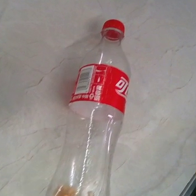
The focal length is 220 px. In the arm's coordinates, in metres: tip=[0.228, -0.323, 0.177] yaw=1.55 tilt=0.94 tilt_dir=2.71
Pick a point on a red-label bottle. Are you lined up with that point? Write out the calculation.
Red-label bottle: pixel (97, 117)
Where the gripper would land if lowered straight down: (11, 170)
Error right in the image ~ 0.067 m
Error up in the image ~ 0.049 m
Image right, in the arm's axes = (cos(yaw), sin(yaw)) = (cos(1.55), sin(1.55)) = (0.021, 1.000)
Image up, in the arm's axes = (-sin(yaw), cos(yaw)) = (-1.000, 0.021)
Move = error right * image right + error up * image up = 0.067 * (0.021, 1.000) + 0.049 * (-1.000, 0.021) = (-0.048, 0.068) m
New position = tip + move = (0.228, -0.323) + (-0.048, 0.068) = (0.180, -0.255) m
Distance to move = sqrt((-0.048)**2 + 0.068**2) = 0.083 m
Lined up (within 0.02 m)? 0.083 >= 0.02, so no
